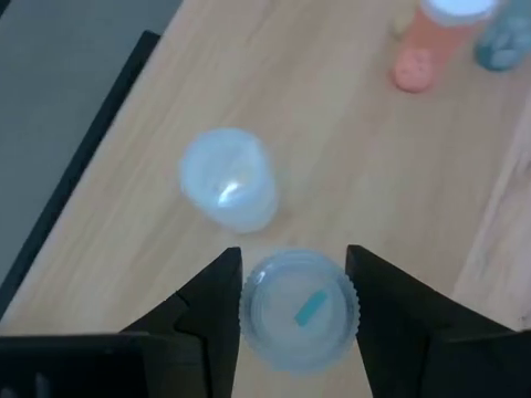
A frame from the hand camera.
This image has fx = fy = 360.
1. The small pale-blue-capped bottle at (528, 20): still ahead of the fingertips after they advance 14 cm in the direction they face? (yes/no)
No
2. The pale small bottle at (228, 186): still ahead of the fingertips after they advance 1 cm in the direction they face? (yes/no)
Yes
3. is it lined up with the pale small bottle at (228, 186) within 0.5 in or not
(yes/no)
No
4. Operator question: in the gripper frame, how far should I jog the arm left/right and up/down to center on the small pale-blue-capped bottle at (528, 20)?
Right: 0.112 m; up: 0.079 m
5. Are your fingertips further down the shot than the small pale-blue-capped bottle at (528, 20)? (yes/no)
Yes
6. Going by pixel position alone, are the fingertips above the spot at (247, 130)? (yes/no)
No
